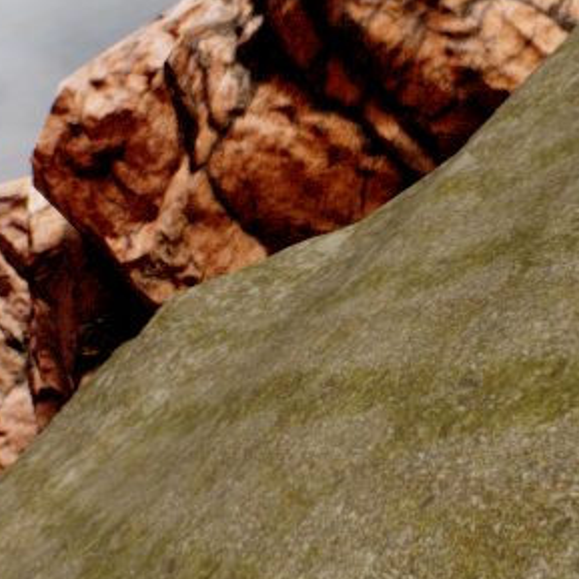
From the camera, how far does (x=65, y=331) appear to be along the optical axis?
35522 mm

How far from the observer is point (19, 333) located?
54171 mm

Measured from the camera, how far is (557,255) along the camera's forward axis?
25.9 feet

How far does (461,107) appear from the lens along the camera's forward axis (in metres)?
20.7

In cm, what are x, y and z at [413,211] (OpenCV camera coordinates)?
(298, -186, 1469)

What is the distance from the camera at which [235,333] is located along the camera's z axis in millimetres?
20444

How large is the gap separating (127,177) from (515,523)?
26.6 meters

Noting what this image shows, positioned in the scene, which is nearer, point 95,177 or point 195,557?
point 195,557

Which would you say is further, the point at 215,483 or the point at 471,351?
the point at 215,483

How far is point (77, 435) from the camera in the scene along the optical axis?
22.5m

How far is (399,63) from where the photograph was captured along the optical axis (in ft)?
69.2

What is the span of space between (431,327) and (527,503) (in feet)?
14.7

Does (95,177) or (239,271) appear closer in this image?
(239,271)

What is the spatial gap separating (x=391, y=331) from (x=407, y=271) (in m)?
2.36

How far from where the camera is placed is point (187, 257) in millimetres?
25926

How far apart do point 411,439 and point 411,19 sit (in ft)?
58.4

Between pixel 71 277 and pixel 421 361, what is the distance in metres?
30.2

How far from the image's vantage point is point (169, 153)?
89.6 ft

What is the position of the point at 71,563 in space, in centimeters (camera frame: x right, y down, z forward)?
(-369, 478, 1217)

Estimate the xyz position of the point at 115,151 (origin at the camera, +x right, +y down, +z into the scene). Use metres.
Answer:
(-7.23, -6.03, 28.88)

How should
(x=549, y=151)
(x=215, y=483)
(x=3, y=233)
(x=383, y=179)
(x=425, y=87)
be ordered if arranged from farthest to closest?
1. (x=3, y=233)
2. (x=383, y=179)
3. (x=425, y=87)
4. (x=549, y=151)
5. (x=215, y=483)

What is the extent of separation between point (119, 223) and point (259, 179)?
8396 millimetres

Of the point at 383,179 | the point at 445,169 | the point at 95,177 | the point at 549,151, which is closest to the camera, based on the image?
the point at 549,151
